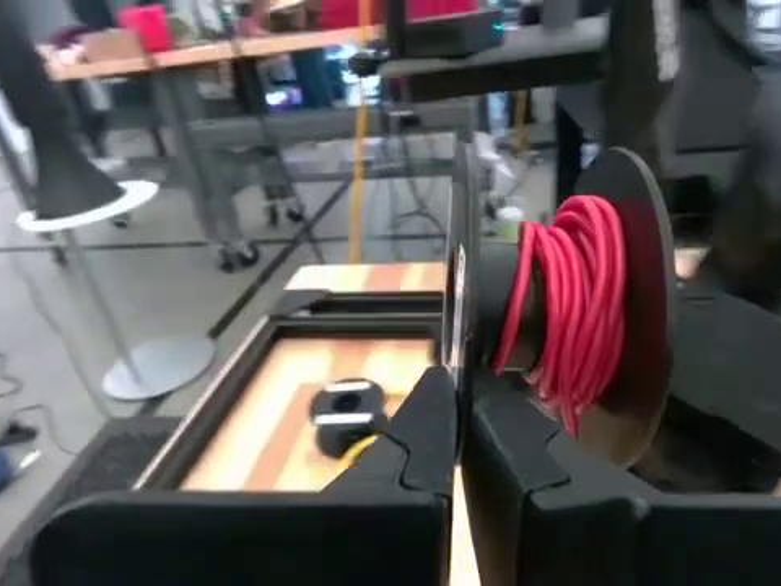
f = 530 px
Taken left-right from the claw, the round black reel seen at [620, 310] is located 3.3 cm to the right.
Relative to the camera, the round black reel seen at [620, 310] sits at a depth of 10.6 cm.
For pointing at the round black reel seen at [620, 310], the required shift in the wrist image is up.
